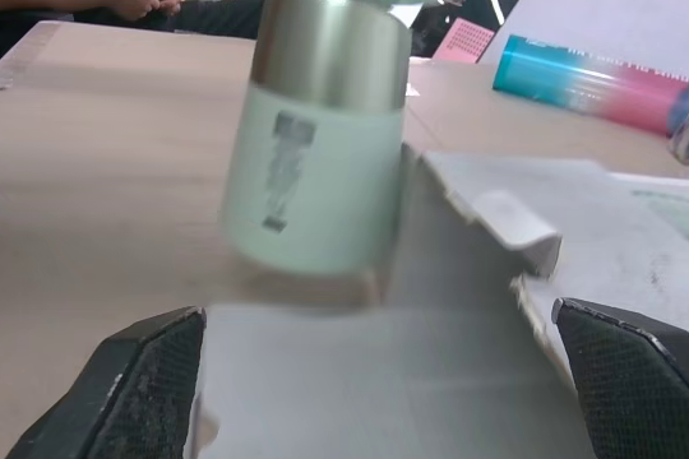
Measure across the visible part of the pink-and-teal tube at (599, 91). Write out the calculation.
Real size ≈ 6.2 cm
Edge pixels: (593, 115), (608, 59)
Size in the image = sqrt((608 - 593)^2 + (115 - 59)^2) = 58 px
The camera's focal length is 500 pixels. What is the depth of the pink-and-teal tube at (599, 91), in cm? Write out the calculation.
Depth = focal length * real size / size in the image = 500 * 6.2 / 58 = 53.4 cm
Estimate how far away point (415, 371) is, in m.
0.214
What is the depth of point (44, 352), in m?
0.195
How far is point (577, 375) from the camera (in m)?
0.093
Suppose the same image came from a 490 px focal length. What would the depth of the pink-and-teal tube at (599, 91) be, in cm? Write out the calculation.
Depth = focal length * real size / size in the image = 490 * 6.2 / 58 = 52.4 cm
